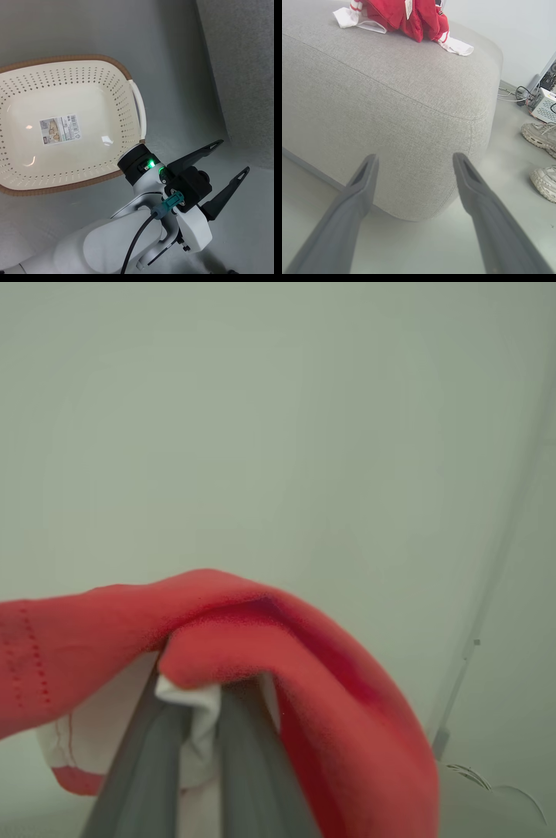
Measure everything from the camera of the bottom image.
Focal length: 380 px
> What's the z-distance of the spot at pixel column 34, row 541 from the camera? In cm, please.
37 centimeters.
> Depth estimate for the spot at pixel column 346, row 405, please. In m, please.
0.60 meters.
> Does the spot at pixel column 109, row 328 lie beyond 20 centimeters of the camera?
Yes.
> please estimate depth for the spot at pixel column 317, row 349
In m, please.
0.55 meters.
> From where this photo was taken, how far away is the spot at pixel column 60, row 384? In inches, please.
14 inches.
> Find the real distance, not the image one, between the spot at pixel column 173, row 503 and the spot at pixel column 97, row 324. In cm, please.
20 centimeters.
